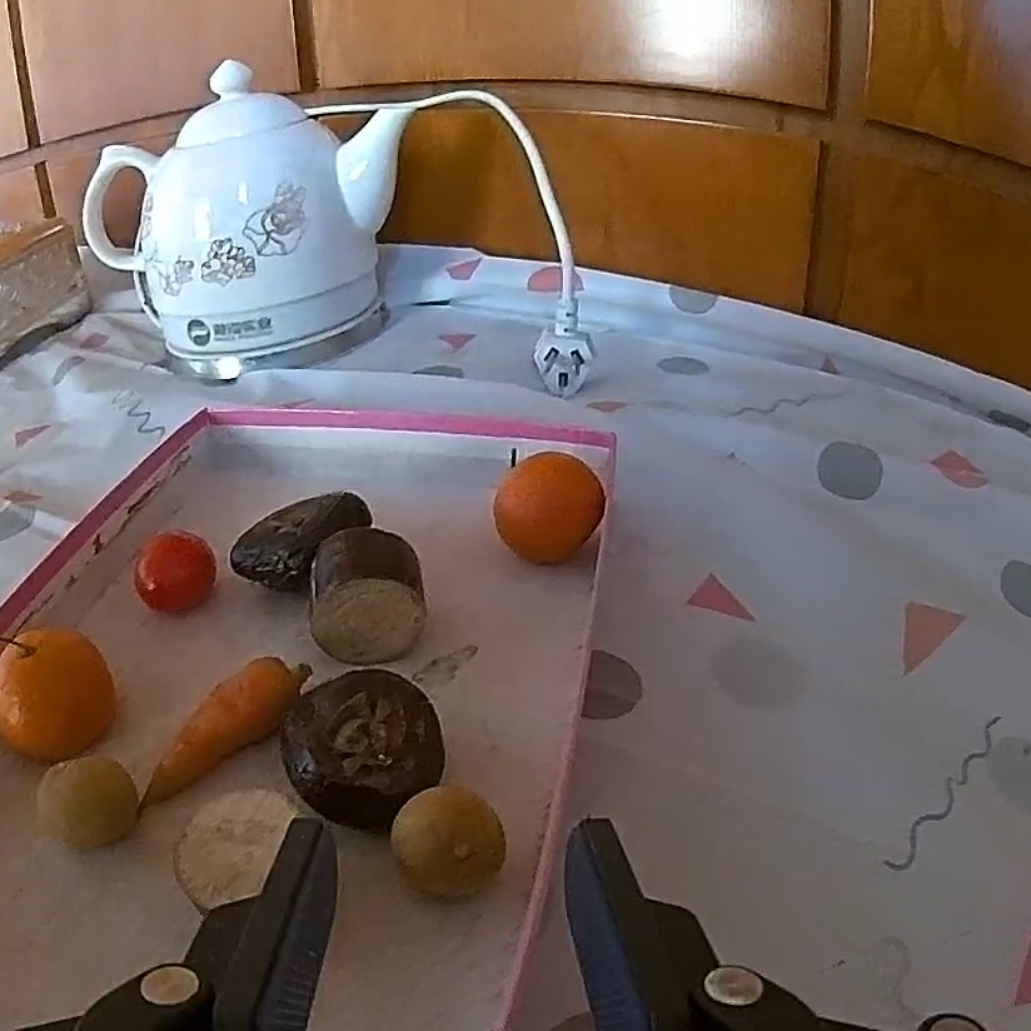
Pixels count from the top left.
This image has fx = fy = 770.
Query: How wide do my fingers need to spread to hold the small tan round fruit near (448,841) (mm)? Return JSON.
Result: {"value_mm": 25}
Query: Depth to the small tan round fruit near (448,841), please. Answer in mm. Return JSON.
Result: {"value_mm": 167}
